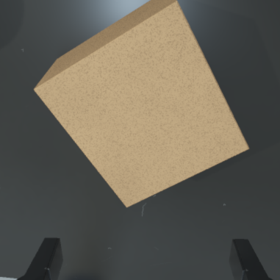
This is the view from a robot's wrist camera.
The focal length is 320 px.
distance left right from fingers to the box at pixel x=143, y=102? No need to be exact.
left by 2 mm
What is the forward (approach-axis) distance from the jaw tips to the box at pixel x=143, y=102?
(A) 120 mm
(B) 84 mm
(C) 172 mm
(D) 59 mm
(A) 120 mm
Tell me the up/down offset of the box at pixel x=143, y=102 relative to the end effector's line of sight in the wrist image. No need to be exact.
up by 19 mm
